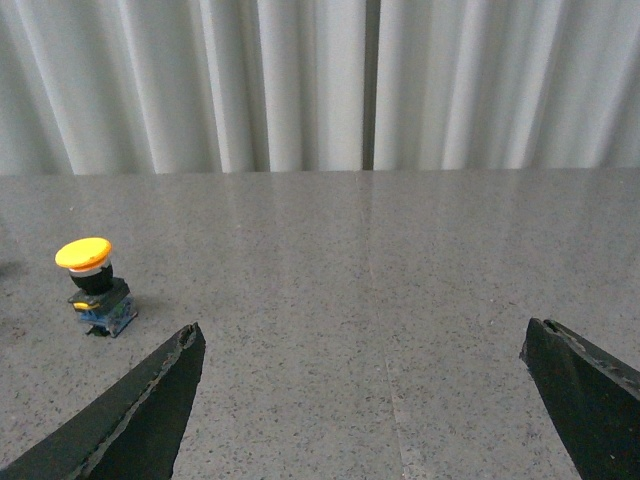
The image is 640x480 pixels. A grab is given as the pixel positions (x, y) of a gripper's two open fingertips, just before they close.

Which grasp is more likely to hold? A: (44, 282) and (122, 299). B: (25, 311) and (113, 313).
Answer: A

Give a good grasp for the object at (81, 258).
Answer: [[52, 296], [134, 270]]

